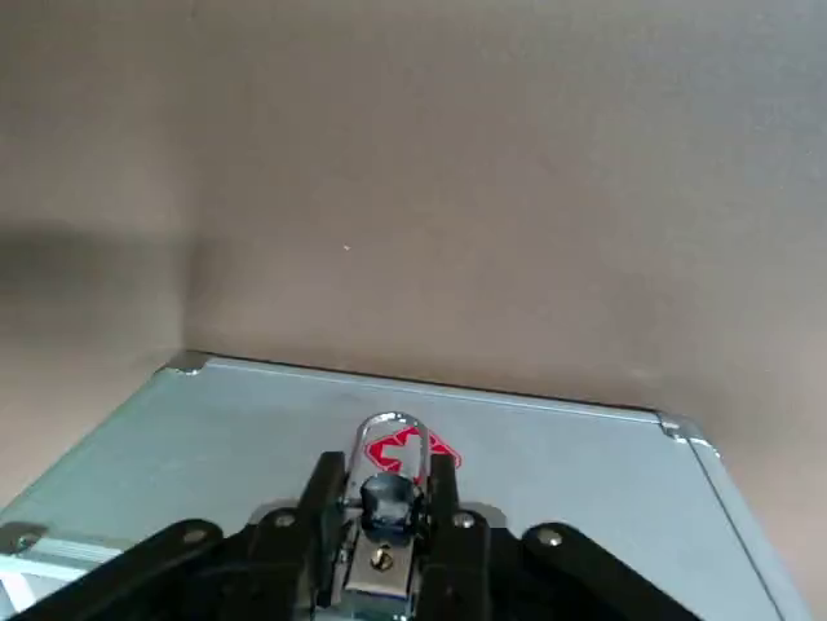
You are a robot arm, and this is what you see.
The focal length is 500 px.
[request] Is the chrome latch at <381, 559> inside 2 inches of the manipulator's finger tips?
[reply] yes
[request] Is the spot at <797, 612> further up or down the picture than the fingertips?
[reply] down
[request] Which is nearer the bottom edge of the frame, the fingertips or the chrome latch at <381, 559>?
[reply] the chrome latch at <381, 559>
